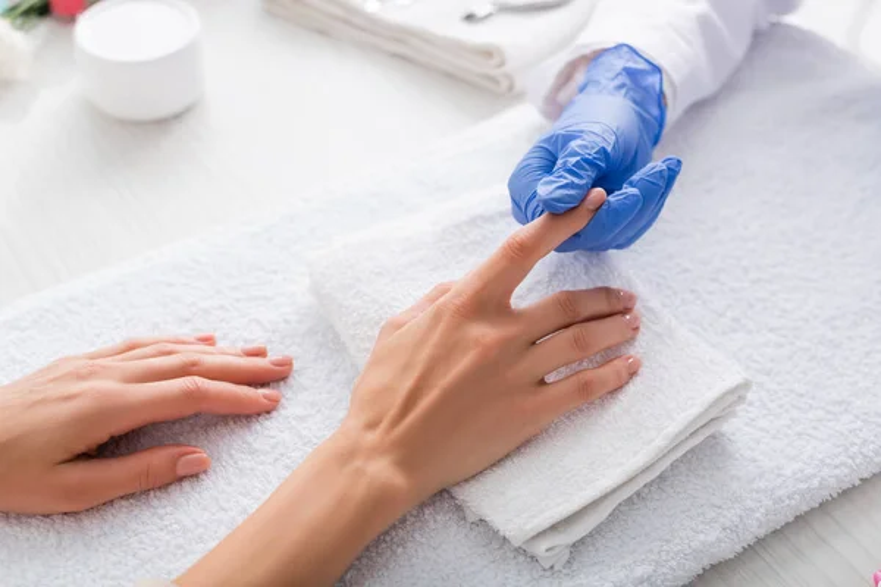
**Question:** To grasp the blue latex glove, what opening width is needed? [millimeters]
**Answer:** 81 mm

**Question:** Before the grasp: does the terrycloth towel near x=577, y=439 fit within a 100 mm grip aperture?
**Answer:** no

**Question:** How far into the scene is the terrycloth towel near x=577, y=439, counting from the camera? [millimeters]
**Answer:** 753 mm

**Question:** What is the Euclidean distance between the blue latex glove near x=602, y=154 and the terrycloth towel near x=577, y=439? [millimeters]
**Answer:** 172 mm

